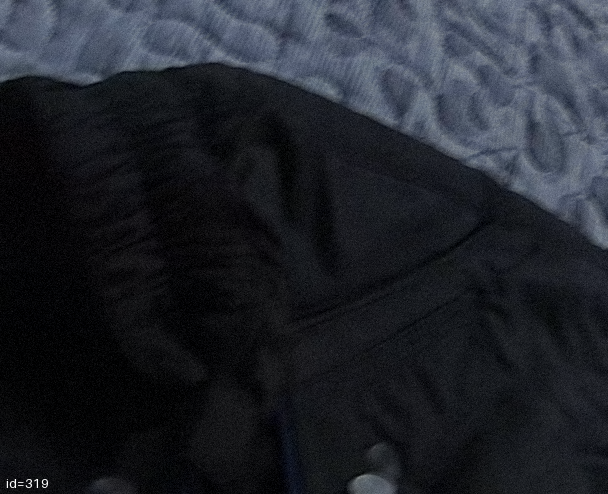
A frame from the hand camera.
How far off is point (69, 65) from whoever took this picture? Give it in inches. 6.7in.
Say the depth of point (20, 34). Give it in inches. 6.5in.
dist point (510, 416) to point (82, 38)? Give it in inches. 7.4in.
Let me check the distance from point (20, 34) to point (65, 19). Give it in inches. 0.7in.
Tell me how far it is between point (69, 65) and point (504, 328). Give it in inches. 6.7in.
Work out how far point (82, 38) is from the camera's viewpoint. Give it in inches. 6.8in.
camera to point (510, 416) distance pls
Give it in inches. 6.2in.
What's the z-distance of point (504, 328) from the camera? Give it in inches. 6.8in.
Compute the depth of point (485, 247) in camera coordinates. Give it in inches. 7.1in.
